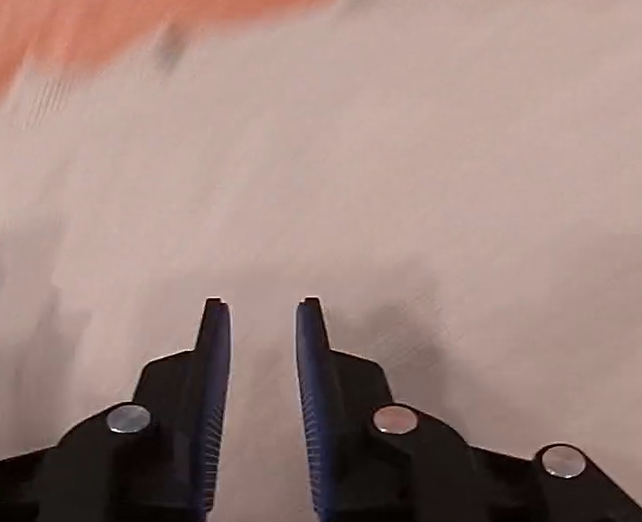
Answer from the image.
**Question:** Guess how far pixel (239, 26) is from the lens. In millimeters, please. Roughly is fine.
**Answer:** 301 millimeters

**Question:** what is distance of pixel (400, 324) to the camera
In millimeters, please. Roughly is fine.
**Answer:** 182 millimeters

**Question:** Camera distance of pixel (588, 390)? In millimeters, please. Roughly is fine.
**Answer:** 148 millimeters

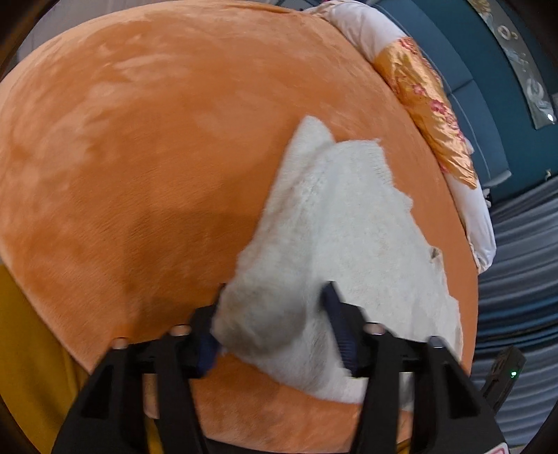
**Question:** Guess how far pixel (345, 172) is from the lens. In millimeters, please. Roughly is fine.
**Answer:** 190 millimeters

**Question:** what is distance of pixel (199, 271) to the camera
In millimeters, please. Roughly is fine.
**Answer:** 121 millimeters

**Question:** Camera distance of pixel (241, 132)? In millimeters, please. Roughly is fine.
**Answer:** 167 millimeters

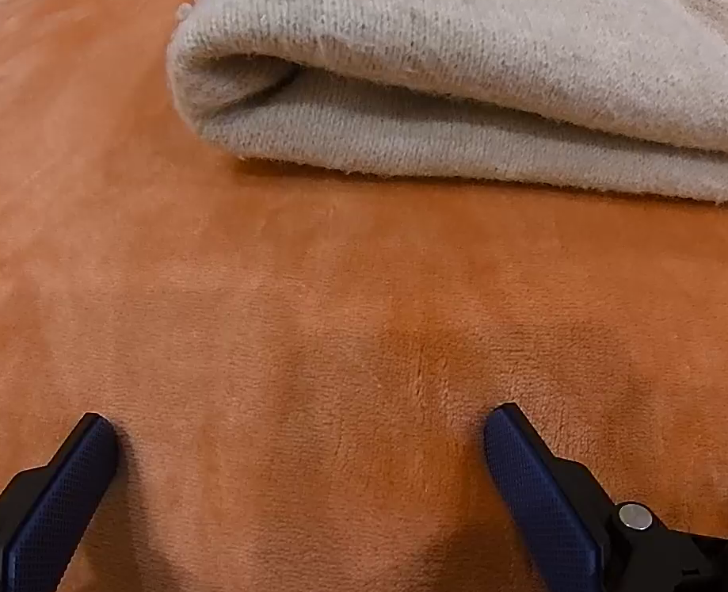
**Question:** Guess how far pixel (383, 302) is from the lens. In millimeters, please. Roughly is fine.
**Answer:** 123 millimeters

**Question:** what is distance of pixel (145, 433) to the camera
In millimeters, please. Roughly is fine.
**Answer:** 103 millimeters

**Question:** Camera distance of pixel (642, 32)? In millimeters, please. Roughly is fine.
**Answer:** 120 millimeters

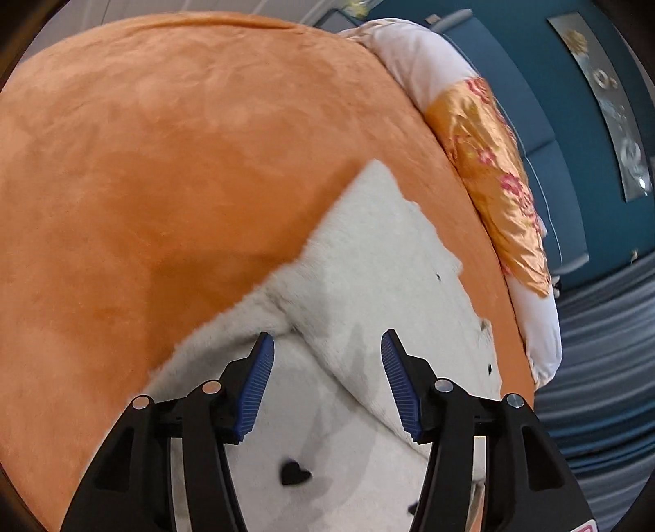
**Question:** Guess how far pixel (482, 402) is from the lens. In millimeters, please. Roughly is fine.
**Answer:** 68 millimeters

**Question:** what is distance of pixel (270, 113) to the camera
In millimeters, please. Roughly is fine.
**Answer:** 197 millimeters

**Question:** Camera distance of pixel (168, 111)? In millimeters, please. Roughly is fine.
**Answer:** 128 millimeters

